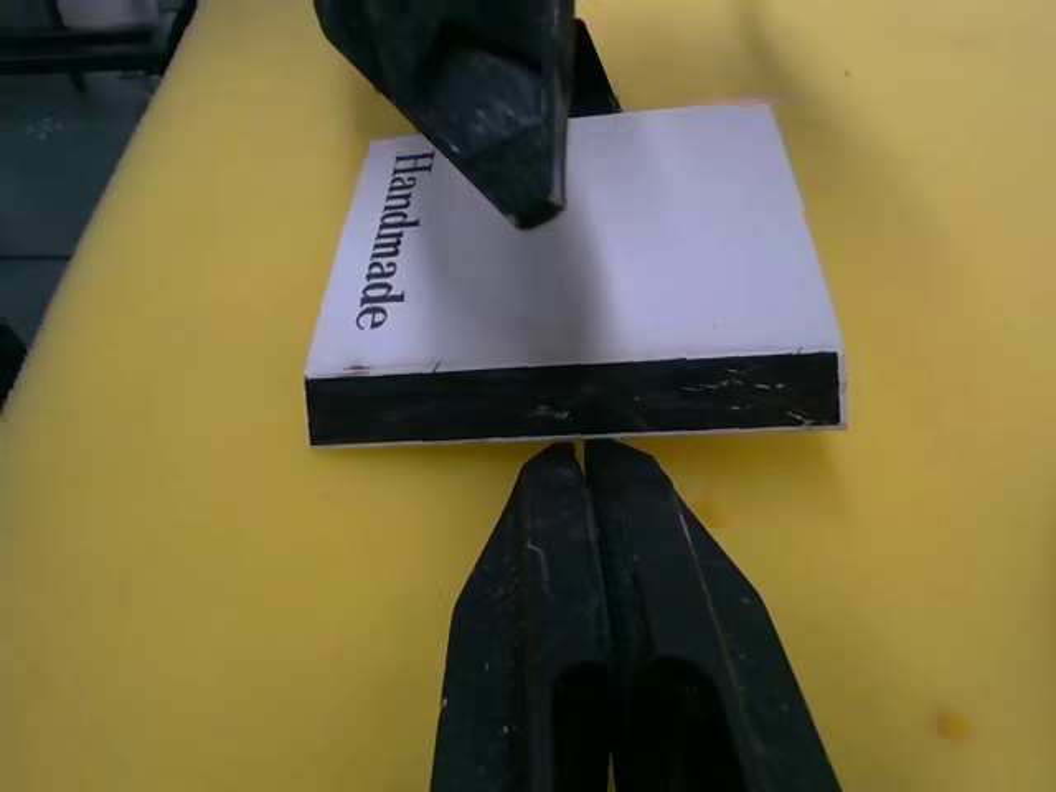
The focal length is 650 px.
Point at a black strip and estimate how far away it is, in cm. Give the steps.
Pixel: (764, 391)
Opposite edges: (306, 410), (839, 389)
Span in pixels = √((839 − 306)² + (410 − 389)²) = 533 px
Actual span ≈ 8.3 cm
Depth = focal length × actual span ÷ span in pixels = 650 × 8.3 ÷ 533 = 10.1 cm
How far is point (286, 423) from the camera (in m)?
0.109
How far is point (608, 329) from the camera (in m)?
0.102
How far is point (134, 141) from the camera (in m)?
0.155
